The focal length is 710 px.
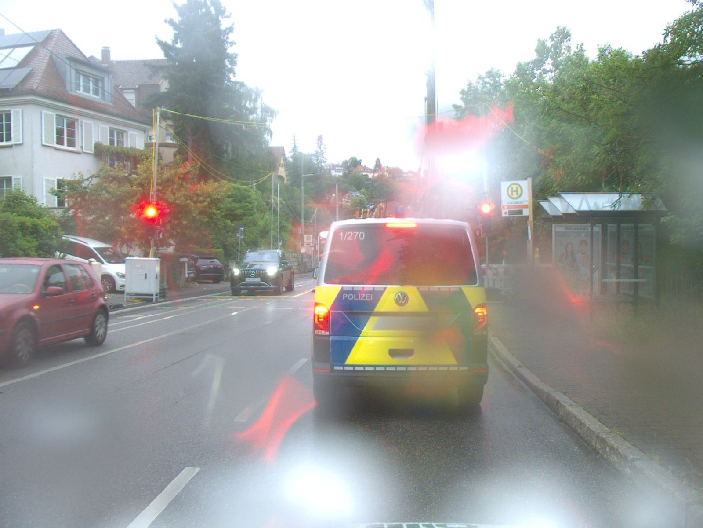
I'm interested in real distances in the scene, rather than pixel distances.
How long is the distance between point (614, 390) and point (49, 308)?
7774mm

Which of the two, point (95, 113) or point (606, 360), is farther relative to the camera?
point (95, 113)

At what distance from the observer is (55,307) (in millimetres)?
10591

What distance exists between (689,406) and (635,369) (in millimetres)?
2576

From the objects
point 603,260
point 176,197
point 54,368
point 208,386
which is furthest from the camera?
point 176,197

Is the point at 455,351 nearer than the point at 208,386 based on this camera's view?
Yes

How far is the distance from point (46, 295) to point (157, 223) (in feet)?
44.2

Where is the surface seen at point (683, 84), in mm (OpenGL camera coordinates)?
(5779, 2975, -12073)

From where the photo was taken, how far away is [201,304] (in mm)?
22515

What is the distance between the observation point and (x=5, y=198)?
3164cm

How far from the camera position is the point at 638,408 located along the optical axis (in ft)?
21.8

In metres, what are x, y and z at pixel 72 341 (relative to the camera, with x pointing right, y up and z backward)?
(-4.40, -1.16, -11.44)

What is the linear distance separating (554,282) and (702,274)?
4880 mm

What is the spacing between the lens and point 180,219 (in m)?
28.9

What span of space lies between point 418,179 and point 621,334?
4567 cm

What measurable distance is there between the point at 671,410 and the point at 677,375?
257cm

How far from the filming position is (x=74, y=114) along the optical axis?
3665 cm

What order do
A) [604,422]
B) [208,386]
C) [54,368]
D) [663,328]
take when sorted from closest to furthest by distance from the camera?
[604,422], [208,386], [54,368], [663,328]

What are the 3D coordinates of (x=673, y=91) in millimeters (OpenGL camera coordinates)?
(6149, 3129, -13253)

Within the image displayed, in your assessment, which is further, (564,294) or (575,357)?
(564,294)

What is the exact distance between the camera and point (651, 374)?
8.80 meters

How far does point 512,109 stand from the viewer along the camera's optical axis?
35.6 meters

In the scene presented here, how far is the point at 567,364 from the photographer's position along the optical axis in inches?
391
